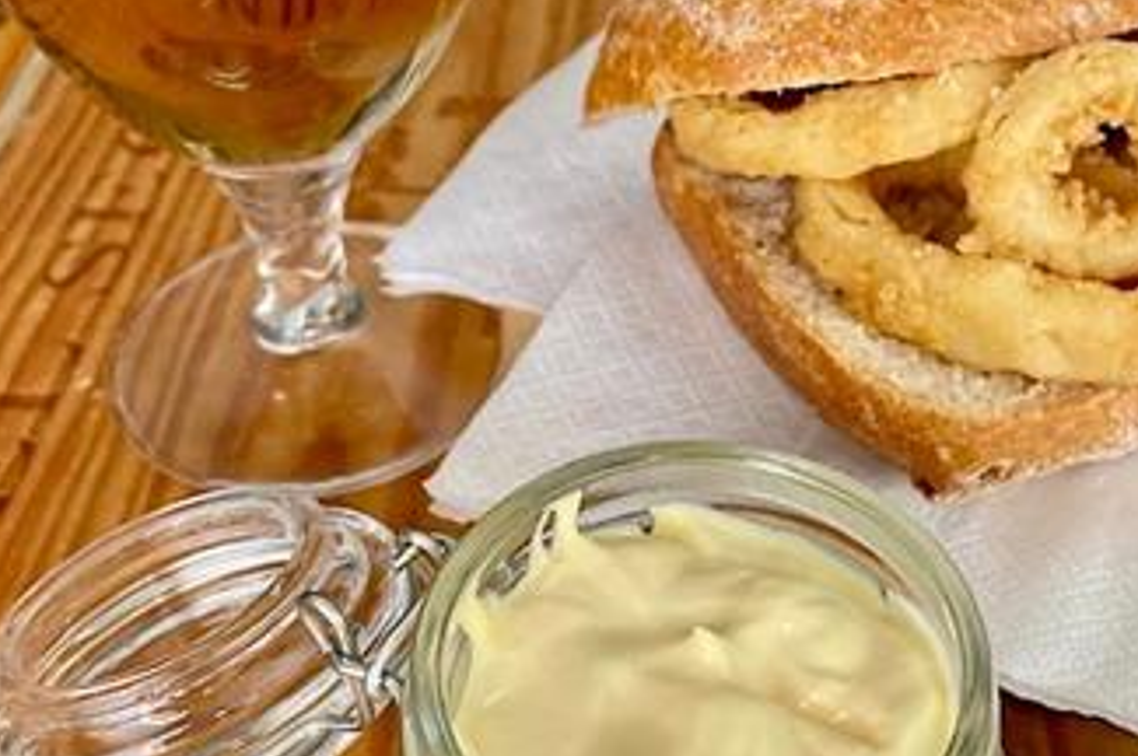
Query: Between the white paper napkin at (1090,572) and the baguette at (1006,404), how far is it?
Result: roughly 3.0 cm
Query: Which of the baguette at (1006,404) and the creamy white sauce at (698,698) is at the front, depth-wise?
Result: The creamy white sauce.
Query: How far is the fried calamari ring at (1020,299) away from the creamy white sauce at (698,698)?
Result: Around 11.6 cm.
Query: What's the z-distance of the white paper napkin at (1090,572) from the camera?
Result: About 49.8 cm.
